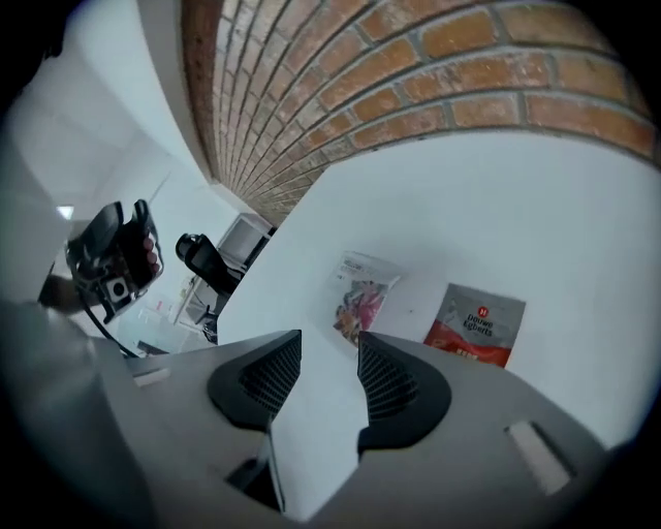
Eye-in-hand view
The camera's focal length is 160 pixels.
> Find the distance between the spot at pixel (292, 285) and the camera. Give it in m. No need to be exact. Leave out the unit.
0.24
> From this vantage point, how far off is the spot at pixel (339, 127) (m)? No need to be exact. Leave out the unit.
0.31
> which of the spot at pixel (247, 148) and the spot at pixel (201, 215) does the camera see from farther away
spot at pixel (201, 215)
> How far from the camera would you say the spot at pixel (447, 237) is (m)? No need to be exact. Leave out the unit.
0.13
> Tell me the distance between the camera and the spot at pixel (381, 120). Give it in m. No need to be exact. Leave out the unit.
0.24
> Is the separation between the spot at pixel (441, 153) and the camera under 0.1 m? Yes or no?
No.
